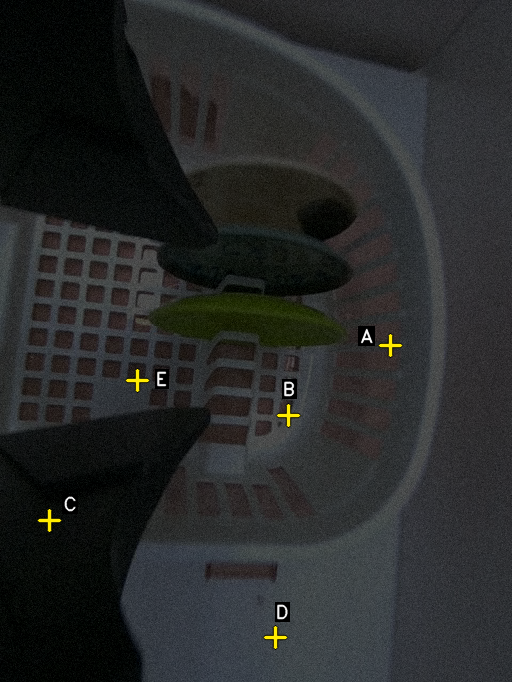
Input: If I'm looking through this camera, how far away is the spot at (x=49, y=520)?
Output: 58 millimetres
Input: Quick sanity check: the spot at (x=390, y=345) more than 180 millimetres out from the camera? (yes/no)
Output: yes
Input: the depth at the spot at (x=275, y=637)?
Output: 407 millimetres
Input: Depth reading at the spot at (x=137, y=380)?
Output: 380 millimetres
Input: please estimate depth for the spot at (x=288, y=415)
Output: 409 millimetres
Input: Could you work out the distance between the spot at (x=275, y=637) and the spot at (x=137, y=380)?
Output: 286 millimetres
